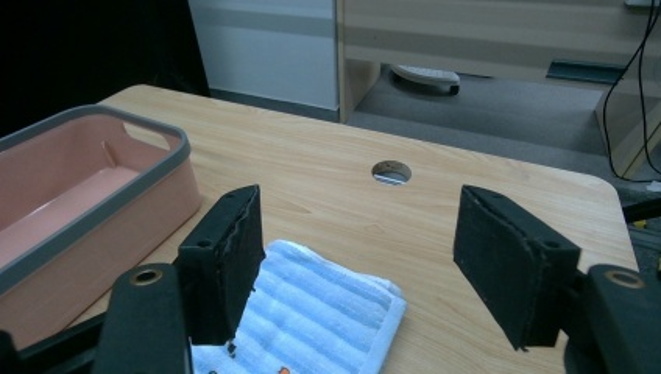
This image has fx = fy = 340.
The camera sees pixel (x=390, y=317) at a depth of 0.260 m.
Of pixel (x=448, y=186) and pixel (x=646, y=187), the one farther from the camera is pixel (x=646, y=187).
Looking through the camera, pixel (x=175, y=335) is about 0.050 m away.
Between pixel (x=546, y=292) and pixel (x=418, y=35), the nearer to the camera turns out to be pixel (x=546, y=292).
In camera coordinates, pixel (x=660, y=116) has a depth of 1.097 m.
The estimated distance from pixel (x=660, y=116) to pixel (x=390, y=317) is 1.365 m.
